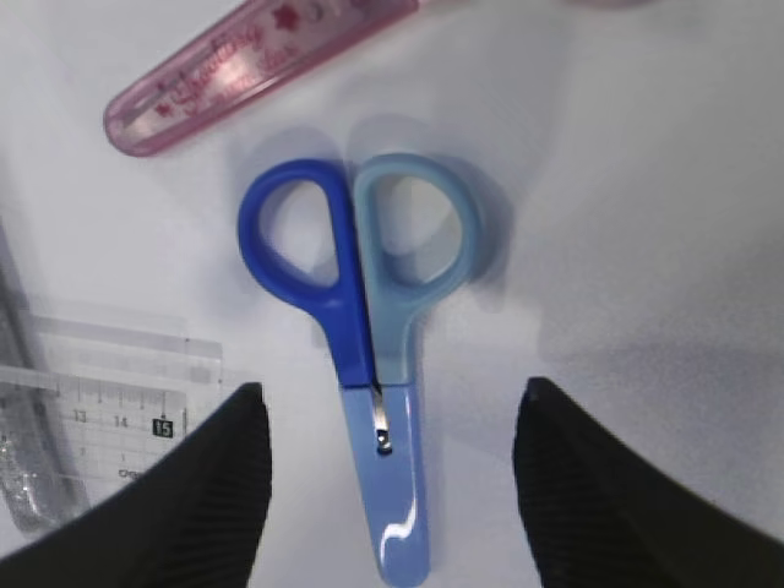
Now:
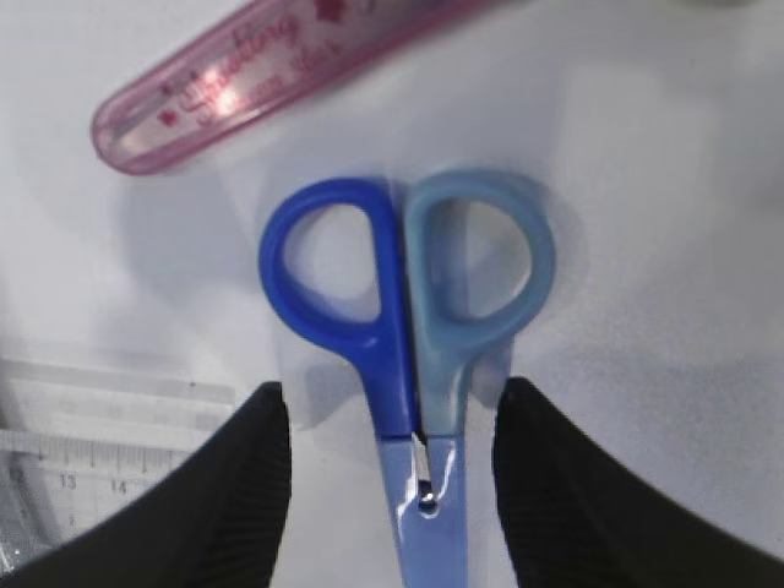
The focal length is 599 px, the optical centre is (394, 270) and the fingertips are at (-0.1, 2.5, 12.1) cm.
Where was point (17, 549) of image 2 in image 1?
[38, 478]
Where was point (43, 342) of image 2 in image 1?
[63, 300]
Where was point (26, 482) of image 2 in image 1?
[46, 415]
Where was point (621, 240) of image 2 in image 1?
[540, 213]
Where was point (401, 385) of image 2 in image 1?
[358, 341]
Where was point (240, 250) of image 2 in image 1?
[221, 221]
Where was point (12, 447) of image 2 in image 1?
[36, 385]
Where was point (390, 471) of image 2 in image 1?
[351, 417]
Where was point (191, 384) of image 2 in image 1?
[186, 339]
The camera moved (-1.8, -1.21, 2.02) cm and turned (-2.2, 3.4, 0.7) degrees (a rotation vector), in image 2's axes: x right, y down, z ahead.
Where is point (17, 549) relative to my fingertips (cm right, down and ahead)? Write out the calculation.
Same point in image 1: (38, 478)
Lens distortion: small
With the camera's turn undone = (38, 478) rotated by (2.2, -3.4, -0.7) degrees = (-4, 465)
Shift in y = 465 - 549 = -84 px
Pixels from centre = 465 - 270 = 195 px
Depth = (focal length * move down - pixels from centre * move ahead) / shift = (599 * (-1.21) - 195 * 2.02) / (-84) = (-724.79 - 393.9) / (-84) = -1118.69 / (-84) = 13.3 cm
Right of the camera = (x - centre x) * depth / focal length = (17 - 394) * 13.3 / 599 = -8.4 cm
Down from the camera = (y - centre y) * depth / focal length = (549 - 270) * 13.3 / 599 = 6.2 cm
Offset = (right, down, depth) - fingertips = (-8.4, 6.2, 13.3) - (-0.1, 2.5, 12.1) = (-8.3, 3.7, 1.2) cm
If I closed now, would that point be between the fingertips? no
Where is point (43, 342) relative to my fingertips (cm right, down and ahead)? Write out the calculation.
Same point in image 1: (63, 300)
Lens distortion: small
With the camera's turn undone = (63, 300) rotated by (2.2, -3.4, -0.7) degrees = (16, 282)
Shift in y = 282 - 342 = -60 px
Pixels from centre = 282 - 270 = 12 px
Depth = (focal length * move down - pixels from centre * move ahead) / shift = (599 * (-1.21) - 12 * 2.02) / (-60) = (-724.79 - 24.24) / (-60) = -749.03 / (-60) = 12.5 cm
Right of the camera = (x - centre x) * depth / focal length = (43 - 394) * 12.5 / 599 = -7.3 cm
Down from the camera = (y - centre y) * depth / focal length = (342 - 270) * 12.5 / 599 = 1.5 cm
Offset = (right, down, depth) - fingertips = (-7.3, 1.5, 12.5) - (-0.1, 2.5, 12.1) = (-7.2, -1.0, 0.4) cm
If I closed now, would that point be between the fingertips? no
